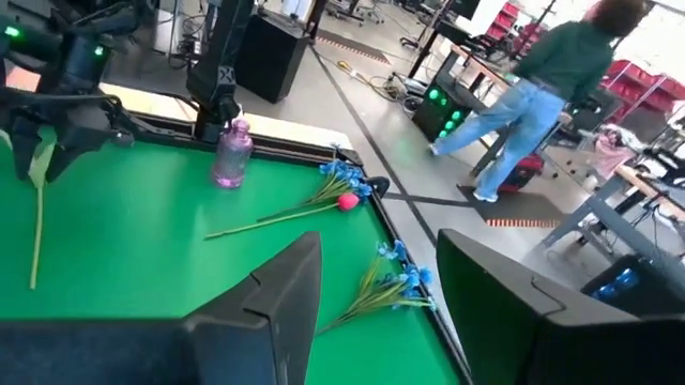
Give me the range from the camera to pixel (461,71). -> 3.956 m
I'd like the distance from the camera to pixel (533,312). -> 0.062 m
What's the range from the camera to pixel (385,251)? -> 0.660 m
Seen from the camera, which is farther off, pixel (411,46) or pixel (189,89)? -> pixel (411,46)
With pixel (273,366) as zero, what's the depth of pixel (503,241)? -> 2.796 m
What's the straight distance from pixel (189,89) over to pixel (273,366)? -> 0.680 m
